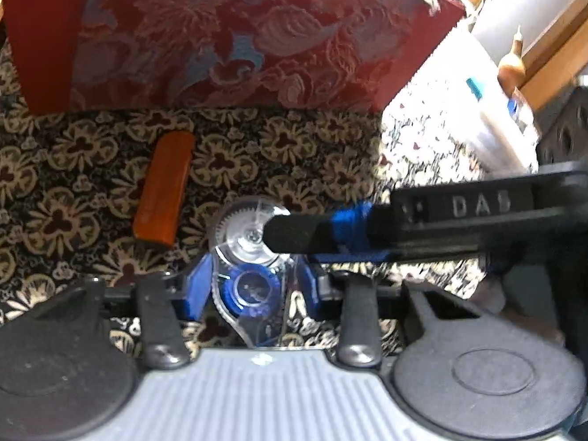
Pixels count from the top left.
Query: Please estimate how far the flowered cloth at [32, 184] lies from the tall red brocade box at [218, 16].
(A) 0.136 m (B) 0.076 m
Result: (A) 0.136 m
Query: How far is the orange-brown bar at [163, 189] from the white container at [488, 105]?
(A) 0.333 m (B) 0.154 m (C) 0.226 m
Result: (A) 0.333 m
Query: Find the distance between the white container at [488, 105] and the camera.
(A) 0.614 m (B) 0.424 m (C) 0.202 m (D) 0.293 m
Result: (D) 0.293 m
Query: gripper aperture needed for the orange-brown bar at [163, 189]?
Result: 0.022 m
